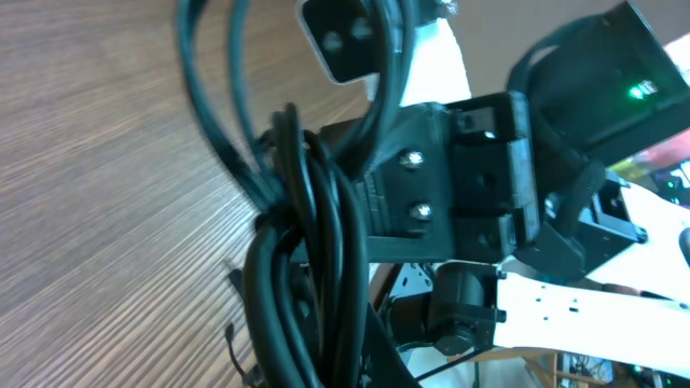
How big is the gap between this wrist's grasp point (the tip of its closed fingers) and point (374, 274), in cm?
41.0

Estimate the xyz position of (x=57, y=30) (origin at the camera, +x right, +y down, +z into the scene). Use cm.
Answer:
(-28.3, -16.2, 34.0)

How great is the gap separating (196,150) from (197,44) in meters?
0.153

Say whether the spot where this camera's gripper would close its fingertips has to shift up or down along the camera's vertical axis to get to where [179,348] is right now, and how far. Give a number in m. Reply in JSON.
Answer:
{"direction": "down", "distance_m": 0.103}

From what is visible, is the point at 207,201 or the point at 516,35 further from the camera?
the point at 516,35

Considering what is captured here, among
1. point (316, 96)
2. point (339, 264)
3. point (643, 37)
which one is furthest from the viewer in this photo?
point (316, 96)

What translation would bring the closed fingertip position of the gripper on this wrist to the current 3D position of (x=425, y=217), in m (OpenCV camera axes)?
(0.032, -0.025, 0.042)

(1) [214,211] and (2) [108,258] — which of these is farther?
(1) [214,211]

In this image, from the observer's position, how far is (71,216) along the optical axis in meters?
0.292

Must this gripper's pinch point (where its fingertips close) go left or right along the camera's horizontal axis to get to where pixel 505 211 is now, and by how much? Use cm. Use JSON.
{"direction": "right", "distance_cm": 6.3}

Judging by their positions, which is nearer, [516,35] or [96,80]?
[96,80]

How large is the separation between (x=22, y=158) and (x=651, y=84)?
430mm

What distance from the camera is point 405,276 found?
1.614ft

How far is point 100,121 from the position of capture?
0.335m

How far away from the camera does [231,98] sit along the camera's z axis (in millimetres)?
438

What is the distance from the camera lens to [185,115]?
0.396m

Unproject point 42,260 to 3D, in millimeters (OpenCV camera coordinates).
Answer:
(-237, 51, 270)

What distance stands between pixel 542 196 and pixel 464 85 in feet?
0.324

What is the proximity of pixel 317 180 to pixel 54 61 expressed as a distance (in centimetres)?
37.5

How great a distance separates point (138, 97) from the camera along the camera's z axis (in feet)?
1.207

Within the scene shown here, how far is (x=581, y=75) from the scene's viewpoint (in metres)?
0.176

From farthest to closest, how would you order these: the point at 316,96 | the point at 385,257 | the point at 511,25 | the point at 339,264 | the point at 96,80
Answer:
the point at 511,25, the point at 316,96, the point at 96,80, the point at 385,257, the point at 339,264

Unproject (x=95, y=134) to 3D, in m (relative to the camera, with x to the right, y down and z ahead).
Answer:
(-0.237, -0.058, 0.328)

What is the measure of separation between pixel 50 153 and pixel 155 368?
0.674 feet

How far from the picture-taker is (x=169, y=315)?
0.312 metres

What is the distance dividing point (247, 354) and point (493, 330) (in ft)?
0.789

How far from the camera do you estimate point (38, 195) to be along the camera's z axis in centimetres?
28.3
